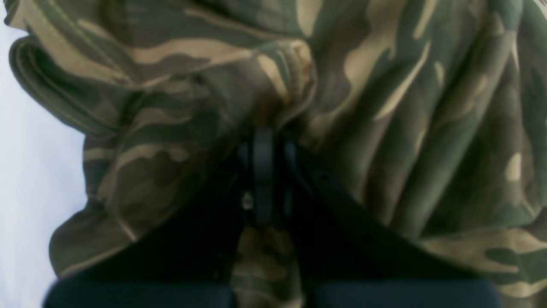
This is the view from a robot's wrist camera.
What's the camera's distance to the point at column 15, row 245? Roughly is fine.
The depth is 0.17 m.

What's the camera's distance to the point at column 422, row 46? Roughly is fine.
The depth is 0.12 m.

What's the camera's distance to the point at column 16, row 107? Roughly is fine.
The depth is 0.18 m.

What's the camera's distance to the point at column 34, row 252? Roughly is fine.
The depth is 0.17 m.

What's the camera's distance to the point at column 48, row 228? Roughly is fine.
The depth is 0.17 m.

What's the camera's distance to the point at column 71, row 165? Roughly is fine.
The depth is 0.17 m.

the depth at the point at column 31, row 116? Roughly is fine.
Estimated at 0.18 m.

